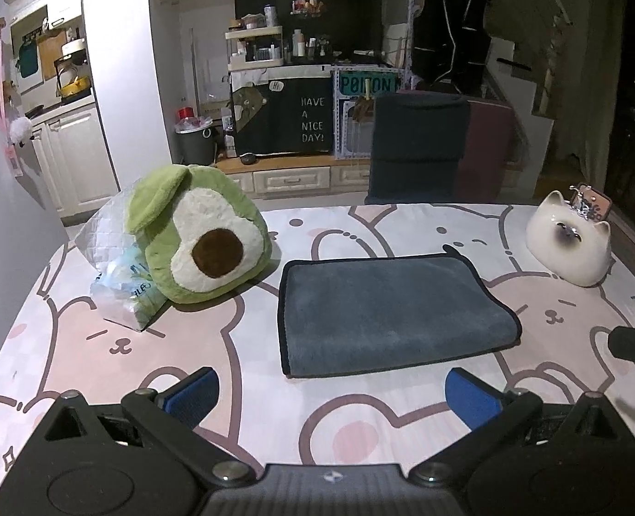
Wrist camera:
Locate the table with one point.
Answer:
563,318
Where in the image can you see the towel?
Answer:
393,311
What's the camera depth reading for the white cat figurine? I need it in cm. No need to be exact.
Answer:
46
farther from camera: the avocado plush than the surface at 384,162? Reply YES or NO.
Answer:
NO
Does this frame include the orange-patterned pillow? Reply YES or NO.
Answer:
NO
